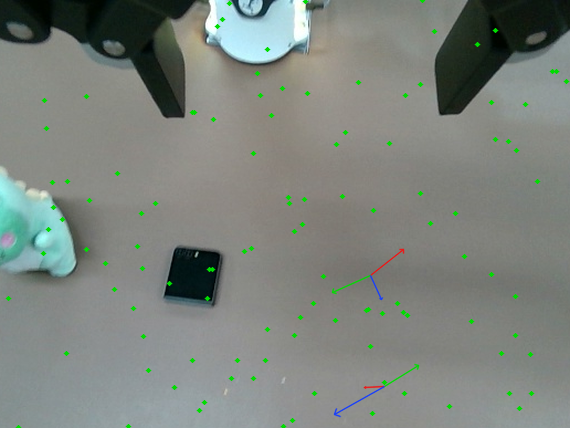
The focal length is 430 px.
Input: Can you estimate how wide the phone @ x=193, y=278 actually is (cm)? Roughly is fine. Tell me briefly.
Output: Probably around 8 cm.
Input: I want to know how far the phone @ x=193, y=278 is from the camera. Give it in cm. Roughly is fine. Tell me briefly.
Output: The camera is 64 cm from the phone @ x=193, y=278.
